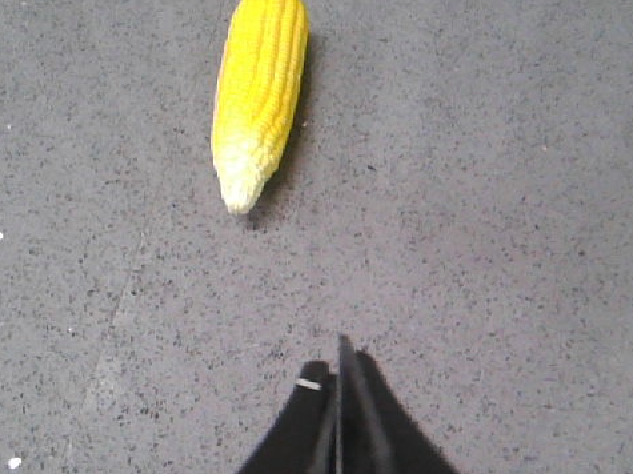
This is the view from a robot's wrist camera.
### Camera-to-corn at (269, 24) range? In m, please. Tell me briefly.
Its depth is about 0.410 m.

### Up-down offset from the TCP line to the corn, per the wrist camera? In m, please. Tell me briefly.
Estimate: 0.046 m up.

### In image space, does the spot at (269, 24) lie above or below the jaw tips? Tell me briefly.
In the 2D image, the spot at (269, 24) is above the jaw tips.

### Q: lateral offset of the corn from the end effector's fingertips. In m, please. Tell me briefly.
0.042 m left.

